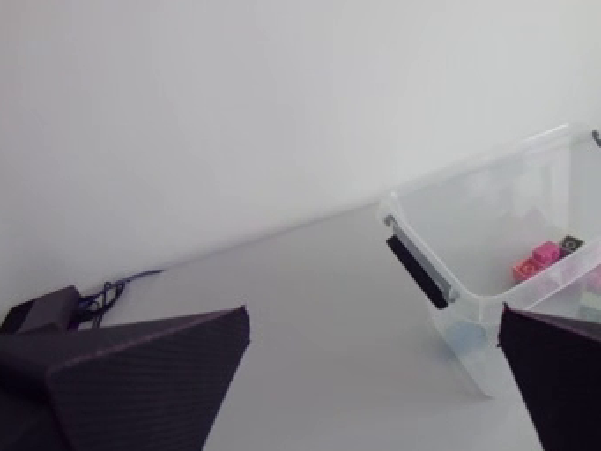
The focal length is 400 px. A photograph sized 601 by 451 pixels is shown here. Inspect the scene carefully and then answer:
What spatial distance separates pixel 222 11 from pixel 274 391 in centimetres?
53.8

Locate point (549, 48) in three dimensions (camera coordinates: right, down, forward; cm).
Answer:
(44.1, -32.9, 57.4)

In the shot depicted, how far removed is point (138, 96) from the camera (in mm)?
606

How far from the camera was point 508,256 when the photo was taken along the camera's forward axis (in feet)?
1.464

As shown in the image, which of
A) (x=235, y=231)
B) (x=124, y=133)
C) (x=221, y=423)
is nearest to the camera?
(x=221, y=423)

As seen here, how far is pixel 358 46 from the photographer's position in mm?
582

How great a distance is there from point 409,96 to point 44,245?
79.5 cm

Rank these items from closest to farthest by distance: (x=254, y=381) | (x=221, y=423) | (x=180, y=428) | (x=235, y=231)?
1. (x=180, y=428)
2. (x=221, y=423)
3. (x=254, y=381)
4. (x=235, y=231)

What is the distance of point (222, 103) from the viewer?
0.622 metres

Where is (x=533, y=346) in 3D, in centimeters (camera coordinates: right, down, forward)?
(5.3, 2.9, 7.9)

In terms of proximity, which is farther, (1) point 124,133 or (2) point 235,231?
(2) point 235,231

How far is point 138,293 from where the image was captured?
0.729m

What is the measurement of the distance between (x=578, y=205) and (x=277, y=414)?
448 mm

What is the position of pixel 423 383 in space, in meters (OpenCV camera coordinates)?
(0.126, 0.170, 0.387)

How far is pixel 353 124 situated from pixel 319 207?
165 millimetres

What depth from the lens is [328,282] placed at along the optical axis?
57.8cm

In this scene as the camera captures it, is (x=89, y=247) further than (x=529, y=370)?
Yes

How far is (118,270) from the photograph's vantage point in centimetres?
78.2

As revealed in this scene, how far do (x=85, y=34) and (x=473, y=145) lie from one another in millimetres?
718

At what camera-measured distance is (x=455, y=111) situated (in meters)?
0.640

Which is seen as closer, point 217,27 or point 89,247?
point 217,27

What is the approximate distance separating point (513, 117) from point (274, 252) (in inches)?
19.91

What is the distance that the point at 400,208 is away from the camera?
1.176 feet
